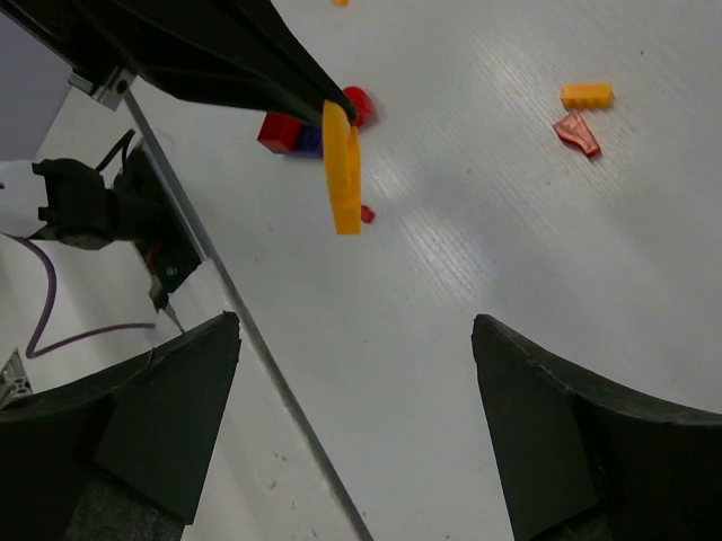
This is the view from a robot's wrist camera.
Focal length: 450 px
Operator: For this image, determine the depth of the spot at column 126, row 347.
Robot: about 632 mm
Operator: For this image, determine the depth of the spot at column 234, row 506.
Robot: about 524 mm
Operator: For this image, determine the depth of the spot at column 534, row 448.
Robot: about 92 mm
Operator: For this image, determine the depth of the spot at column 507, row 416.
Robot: about 110 mm
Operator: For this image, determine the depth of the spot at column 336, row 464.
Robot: about 437 mm
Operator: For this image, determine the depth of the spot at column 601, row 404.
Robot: about 74 mm
